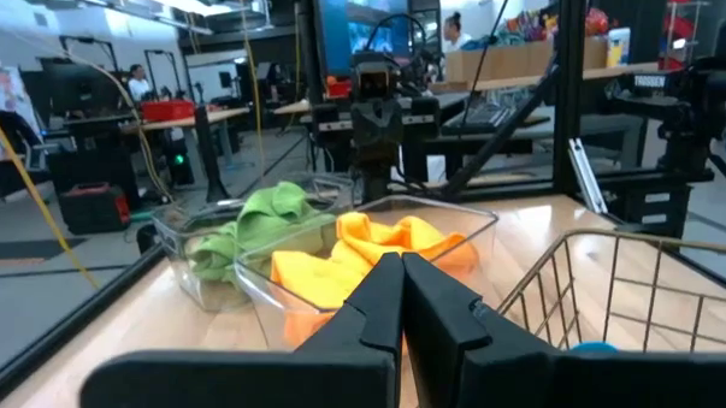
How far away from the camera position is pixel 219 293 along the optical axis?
493mm

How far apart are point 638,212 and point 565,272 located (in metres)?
0.40

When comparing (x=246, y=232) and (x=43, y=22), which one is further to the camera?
(x=43, y=22)

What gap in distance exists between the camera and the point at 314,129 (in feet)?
1.96

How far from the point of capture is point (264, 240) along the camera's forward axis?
514 mm

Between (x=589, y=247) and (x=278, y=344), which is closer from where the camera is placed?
(x=278, y=344)

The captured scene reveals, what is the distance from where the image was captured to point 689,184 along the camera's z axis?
2.437 feet

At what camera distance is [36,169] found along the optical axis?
169.43 inches

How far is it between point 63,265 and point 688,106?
3.71 meters

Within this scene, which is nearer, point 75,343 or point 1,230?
point 75,343

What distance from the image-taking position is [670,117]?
0.71 metres

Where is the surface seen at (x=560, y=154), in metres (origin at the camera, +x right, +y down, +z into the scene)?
(0.375, -0.094, 0.737)

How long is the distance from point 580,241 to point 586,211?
138mm

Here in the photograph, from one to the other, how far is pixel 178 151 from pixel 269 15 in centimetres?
208.3

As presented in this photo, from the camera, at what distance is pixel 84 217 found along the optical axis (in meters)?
3.63

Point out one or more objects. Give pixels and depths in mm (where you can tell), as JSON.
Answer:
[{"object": "wooden table", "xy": [96, 332], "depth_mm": 461}, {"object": "wire basket", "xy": [627, 241]}, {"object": "green towel", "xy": [259, 212], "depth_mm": 532}]

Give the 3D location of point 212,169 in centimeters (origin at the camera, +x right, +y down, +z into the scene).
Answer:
(-163.4, -37.8, 423.6)

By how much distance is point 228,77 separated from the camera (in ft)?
17.03
